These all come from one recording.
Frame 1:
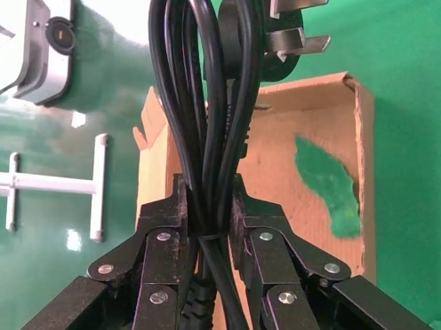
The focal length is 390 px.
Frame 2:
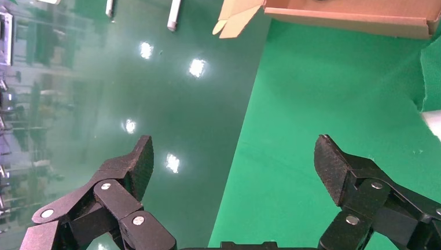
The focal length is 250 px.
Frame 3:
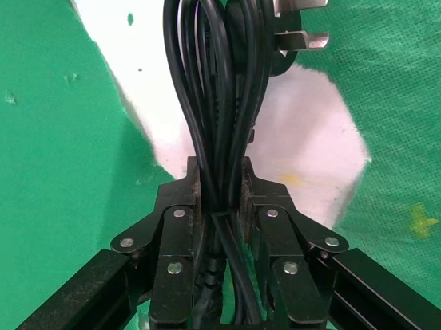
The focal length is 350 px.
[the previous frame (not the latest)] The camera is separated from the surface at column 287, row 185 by 36 centimeters.
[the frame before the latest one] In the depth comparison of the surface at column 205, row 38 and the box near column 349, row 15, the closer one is the box near column 349, row 15.
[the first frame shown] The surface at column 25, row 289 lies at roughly 188 centimeters from the camera.
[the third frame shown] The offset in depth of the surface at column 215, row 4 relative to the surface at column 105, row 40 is -4 centimeters.
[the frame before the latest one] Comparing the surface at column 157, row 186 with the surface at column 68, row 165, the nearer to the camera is the surface at column 157, row 186.
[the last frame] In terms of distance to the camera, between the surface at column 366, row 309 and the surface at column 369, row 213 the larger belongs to the surface at column 369, row 213.
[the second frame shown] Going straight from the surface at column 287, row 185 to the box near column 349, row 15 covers 23 centimeters.
